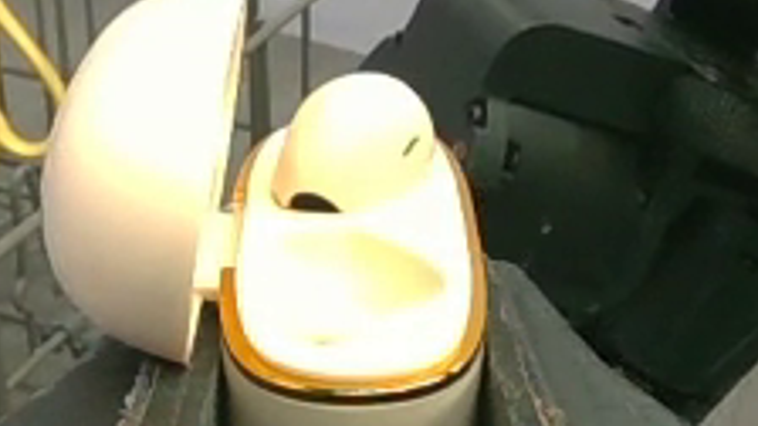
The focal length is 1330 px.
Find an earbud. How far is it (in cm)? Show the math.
Position in the image: (360, 143)
Edges: (285, 142), (434, 142)
Size in pixels = 434 - 285 = 149 px
True size: about 1.3 cm
Depth = focal length * true size / size in pixels = 1330 * 1.3 / 149 = 11.6 cm
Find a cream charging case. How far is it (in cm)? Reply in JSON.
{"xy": [353, 305], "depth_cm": 10.6}
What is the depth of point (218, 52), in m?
0.11
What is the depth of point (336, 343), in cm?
10.4
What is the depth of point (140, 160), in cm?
10.1
